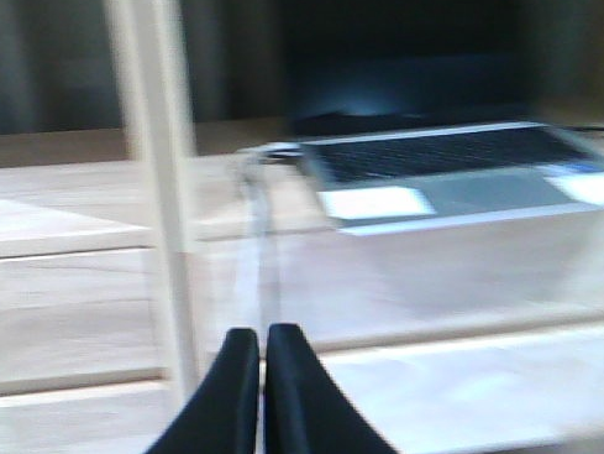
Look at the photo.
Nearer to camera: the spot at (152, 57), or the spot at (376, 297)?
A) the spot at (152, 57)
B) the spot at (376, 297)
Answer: A) the spot at (152, 57)
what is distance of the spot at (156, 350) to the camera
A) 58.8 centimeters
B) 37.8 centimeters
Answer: A) 58.8 centimeters
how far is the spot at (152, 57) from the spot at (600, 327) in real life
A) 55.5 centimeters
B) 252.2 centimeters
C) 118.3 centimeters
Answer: A) 55.5 centimeters
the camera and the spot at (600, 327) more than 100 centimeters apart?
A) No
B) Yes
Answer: A) No
